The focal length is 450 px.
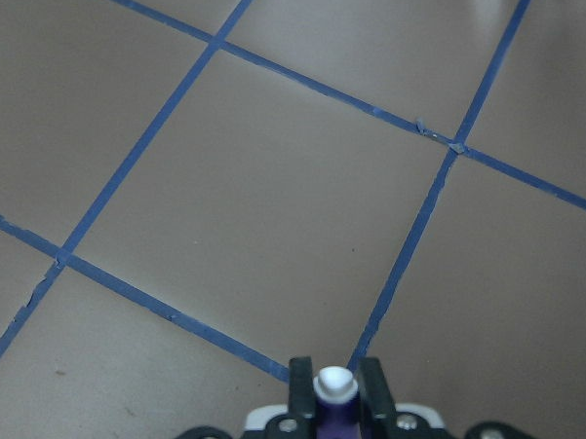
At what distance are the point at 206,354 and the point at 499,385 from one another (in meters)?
0.220

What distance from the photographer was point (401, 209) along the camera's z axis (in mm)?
379

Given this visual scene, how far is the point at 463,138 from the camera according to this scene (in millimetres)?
403

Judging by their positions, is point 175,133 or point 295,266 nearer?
point 295,266

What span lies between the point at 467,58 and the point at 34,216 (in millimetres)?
413

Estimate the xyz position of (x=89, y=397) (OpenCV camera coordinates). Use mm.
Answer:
(-148, 130, 329)

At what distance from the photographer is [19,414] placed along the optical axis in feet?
1.067

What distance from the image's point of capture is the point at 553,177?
0.390m

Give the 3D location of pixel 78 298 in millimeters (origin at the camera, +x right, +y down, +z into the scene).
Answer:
(-167, 62, 354)

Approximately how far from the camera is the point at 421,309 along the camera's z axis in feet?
1.153

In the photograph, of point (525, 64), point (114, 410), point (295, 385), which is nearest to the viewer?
point (295, 385)

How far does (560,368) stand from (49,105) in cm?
48.0

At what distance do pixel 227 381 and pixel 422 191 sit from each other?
22.0 centimetres

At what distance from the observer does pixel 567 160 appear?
15.58 inches

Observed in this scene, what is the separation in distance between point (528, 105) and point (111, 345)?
0.413m

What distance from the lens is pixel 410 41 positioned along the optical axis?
1.439 ft

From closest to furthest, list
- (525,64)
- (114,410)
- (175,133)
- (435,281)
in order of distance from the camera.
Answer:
(114,410)
(435,281)
(175,133)
(525,64)

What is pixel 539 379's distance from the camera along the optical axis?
13.15 inches

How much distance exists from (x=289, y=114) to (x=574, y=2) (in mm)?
321

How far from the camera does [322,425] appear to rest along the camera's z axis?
111mm

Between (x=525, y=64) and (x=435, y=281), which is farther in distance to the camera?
(x=525, y=64)

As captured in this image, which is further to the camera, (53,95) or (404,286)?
(53,95)

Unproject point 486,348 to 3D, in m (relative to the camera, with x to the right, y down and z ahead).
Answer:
(0.147, 0.099, 0.341)
